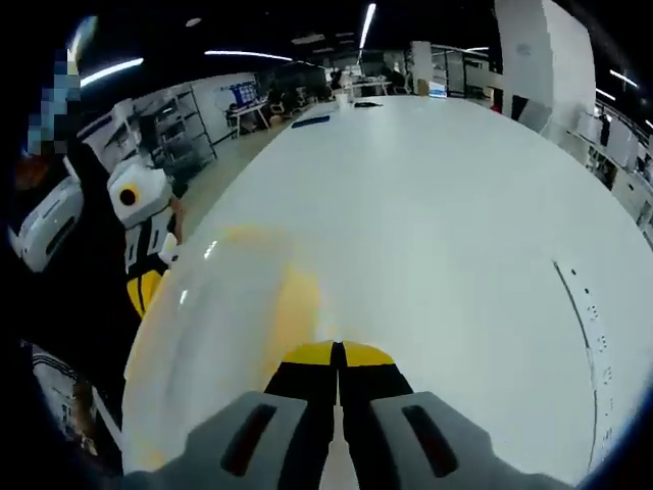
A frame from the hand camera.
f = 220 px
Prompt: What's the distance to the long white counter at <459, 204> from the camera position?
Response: 0.279 metres

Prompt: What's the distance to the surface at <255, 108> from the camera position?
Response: 4.399 metres

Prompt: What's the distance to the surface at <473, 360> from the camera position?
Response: 0.137 metres

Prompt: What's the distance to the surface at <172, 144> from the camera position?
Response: 3.029 metres

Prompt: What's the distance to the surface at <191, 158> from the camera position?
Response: 3.512 metres

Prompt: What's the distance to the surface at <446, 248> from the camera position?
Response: 0.228 metres

